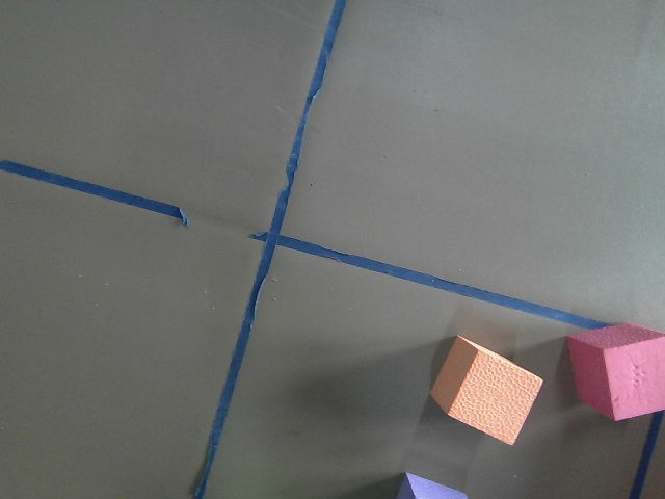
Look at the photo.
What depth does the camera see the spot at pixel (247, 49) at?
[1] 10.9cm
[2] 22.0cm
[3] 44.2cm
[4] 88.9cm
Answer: 3
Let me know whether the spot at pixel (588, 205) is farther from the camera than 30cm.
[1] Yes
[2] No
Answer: 1
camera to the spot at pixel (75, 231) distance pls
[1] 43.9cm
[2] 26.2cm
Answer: 1
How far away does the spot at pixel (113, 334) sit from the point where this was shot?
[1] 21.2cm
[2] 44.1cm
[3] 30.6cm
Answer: 2
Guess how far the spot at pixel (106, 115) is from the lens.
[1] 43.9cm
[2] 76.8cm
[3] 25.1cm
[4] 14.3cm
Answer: 1
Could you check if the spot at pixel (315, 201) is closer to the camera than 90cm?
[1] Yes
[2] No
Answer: 1
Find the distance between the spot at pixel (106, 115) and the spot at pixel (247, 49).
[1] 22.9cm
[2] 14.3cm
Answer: 2
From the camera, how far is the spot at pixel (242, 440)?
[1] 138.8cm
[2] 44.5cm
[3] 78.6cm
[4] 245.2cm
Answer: 2
